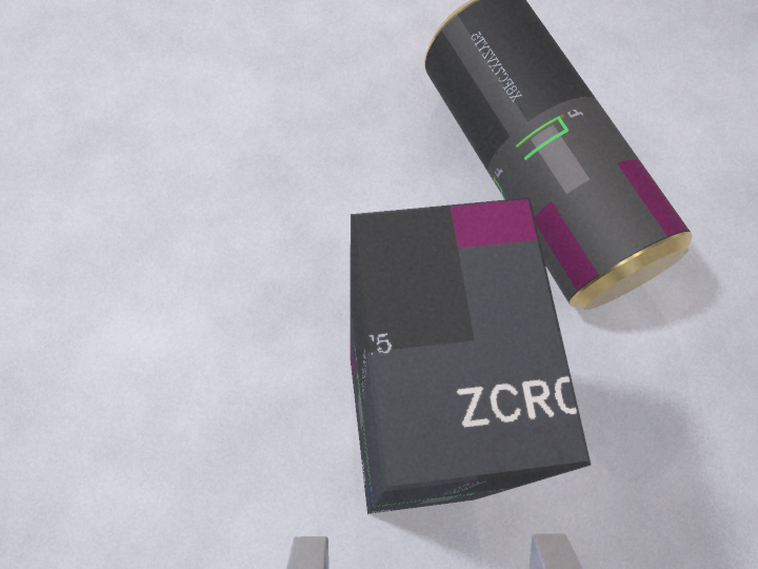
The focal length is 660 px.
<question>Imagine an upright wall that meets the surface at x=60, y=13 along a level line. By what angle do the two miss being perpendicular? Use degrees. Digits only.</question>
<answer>0</answer>
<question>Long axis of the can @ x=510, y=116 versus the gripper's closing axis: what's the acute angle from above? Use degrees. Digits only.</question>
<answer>64</answer>
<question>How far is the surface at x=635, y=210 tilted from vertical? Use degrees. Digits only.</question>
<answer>90</answer>
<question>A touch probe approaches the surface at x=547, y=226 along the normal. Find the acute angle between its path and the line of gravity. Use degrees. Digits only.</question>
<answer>68</answer>
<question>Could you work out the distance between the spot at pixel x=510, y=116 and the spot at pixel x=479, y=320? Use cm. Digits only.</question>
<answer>14.7</answer>
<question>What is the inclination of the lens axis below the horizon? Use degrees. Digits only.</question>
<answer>69</answer>
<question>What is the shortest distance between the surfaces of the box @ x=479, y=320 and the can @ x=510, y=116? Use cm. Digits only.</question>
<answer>4.7</answer>
